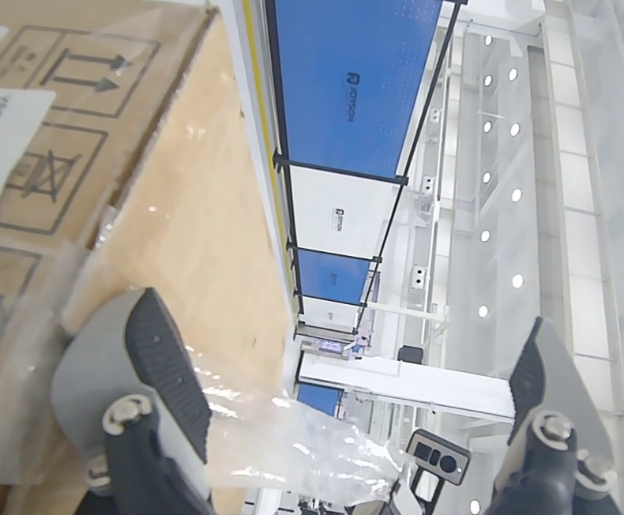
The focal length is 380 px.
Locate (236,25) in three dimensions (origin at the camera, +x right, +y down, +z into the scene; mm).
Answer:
(-409, -1252, 2194)

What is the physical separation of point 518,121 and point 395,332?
4.146 metres

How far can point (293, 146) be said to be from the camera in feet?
10.417

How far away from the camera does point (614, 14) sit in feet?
16.416

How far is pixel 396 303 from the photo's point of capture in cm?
651.3

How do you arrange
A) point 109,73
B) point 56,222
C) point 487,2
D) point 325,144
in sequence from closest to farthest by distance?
point 56,222, point 109,73, point 325,144, point 487,2

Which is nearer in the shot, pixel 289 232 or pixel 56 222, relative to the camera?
pixel 56 222

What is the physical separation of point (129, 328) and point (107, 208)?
0.104 ft

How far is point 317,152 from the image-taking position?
10.430 feet

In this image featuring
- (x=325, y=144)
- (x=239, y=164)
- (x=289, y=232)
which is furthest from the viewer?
(x=289, y=232)

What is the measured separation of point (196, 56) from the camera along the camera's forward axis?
0.124m

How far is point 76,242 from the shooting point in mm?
95

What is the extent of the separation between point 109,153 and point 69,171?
11 mm

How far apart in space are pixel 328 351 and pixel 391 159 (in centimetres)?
418.3

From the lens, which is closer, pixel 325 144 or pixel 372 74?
pixel 372 74

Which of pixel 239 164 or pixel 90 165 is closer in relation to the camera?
pixel 90 165

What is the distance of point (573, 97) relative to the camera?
5.375 m

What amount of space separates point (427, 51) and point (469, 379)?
15.903ft

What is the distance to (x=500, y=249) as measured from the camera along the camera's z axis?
6273 millimetres

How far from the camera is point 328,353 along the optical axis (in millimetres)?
6449

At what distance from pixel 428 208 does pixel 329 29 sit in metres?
4.930

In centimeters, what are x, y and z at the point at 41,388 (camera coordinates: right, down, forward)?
(-6.1, 2.9, 8.4)

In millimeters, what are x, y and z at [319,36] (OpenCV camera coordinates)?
(45, -1308, 2371)
